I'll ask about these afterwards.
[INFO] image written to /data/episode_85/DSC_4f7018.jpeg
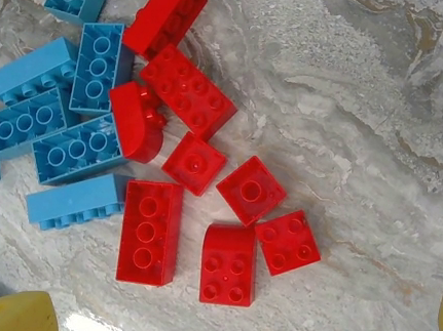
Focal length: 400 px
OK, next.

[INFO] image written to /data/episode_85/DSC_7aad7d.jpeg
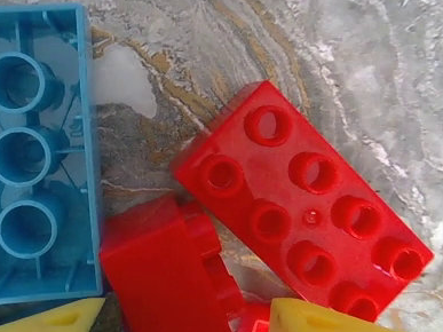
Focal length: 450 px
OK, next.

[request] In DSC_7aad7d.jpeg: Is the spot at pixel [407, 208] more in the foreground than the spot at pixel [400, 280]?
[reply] No
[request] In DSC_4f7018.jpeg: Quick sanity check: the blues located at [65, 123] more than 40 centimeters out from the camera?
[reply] No
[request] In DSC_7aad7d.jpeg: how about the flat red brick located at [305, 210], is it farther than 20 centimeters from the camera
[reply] No
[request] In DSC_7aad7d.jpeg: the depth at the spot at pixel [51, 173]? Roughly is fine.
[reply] It's 10 centimeters away.
